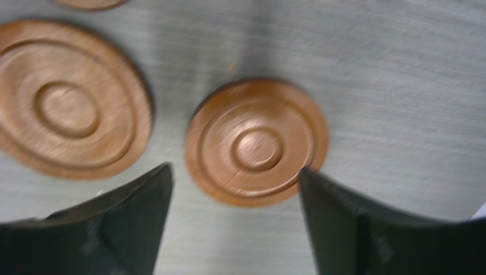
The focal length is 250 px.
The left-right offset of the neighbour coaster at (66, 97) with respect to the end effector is 11 cm left.
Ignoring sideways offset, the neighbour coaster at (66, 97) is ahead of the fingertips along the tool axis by 5 cm.
